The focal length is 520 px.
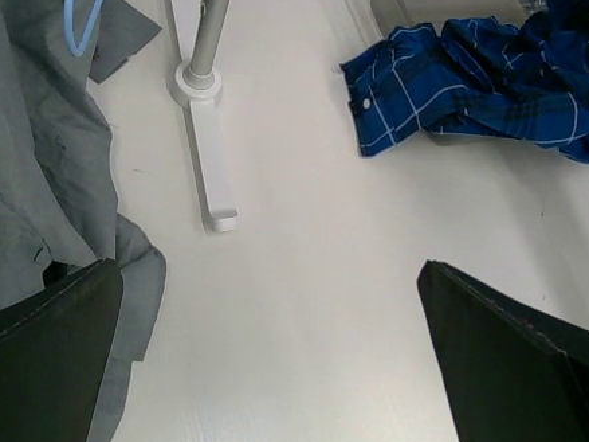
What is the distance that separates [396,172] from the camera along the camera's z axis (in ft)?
2.181

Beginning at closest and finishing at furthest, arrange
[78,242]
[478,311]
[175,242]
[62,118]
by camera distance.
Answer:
[478,311] → [78,242] → [62,118] → [175,242]

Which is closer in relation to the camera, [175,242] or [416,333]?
[175,242]

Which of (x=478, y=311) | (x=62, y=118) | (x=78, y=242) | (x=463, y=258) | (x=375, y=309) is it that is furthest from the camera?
(x=463, y=258)

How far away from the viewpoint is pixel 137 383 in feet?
1.548

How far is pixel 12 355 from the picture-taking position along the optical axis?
0.287 feet

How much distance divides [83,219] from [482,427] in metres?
0.421

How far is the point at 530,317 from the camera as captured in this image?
10.1 cm

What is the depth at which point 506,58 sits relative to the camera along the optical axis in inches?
25.49

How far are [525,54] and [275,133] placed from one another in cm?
32.5

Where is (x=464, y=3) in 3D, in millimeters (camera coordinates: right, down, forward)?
(277, -355, 846)

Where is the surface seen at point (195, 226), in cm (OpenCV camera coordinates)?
(-10.5, 0.5, 54.9)

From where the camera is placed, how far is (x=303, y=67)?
686 millimetres

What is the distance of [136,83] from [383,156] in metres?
0.314

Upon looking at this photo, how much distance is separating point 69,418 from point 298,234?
0.476 metres

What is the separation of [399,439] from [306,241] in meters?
0.223

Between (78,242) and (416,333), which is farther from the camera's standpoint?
(416,333)

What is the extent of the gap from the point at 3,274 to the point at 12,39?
25.3 centimetres

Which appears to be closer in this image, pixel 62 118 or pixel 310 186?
pixel 62 118

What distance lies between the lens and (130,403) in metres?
0.463

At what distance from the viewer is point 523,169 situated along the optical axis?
741mm

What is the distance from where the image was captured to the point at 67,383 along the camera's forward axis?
111 millimetres

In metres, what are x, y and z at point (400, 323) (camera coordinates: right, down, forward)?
(0.116, 0.112, 0.581)
